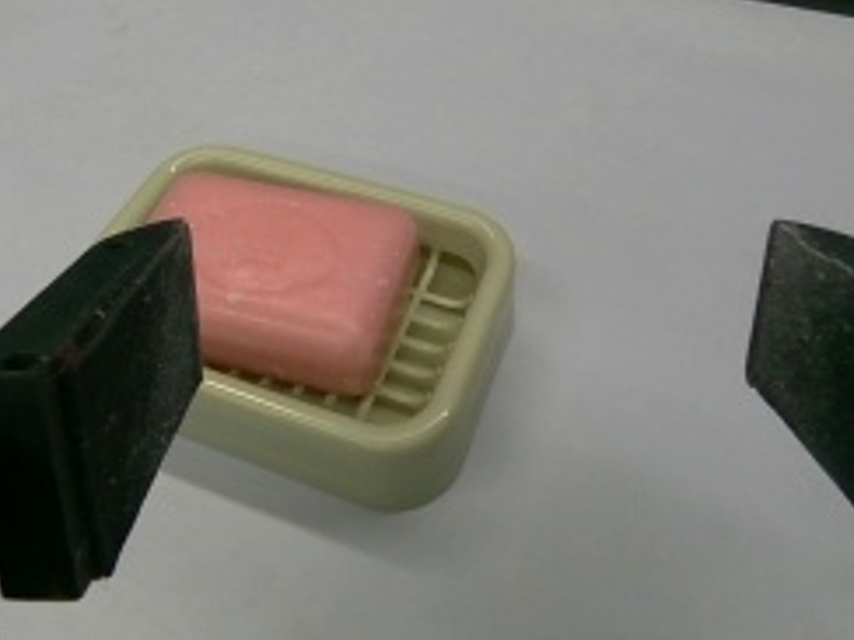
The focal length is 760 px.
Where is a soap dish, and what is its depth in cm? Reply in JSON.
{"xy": [372, 445], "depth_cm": 18.5}
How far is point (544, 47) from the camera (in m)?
0.34
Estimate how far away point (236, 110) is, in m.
0.32
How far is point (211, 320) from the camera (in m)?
0.20
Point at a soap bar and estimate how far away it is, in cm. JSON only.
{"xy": [306, 253], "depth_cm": 20.7}
